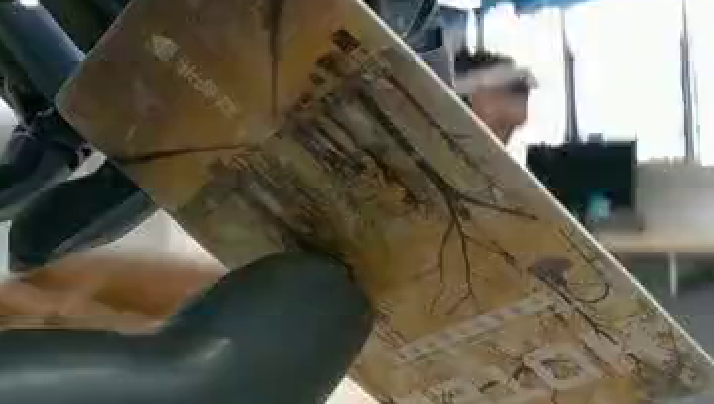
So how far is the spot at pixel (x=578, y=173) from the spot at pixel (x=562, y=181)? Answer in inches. 2.6 in
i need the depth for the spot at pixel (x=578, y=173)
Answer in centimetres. 293.2 cm
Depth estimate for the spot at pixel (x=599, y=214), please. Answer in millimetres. 2873 mm
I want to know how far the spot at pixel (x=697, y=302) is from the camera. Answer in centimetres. 254.3 cm
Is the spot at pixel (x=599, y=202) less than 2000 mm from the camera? No
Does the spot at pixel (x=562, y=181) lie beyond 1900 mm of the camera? Yes
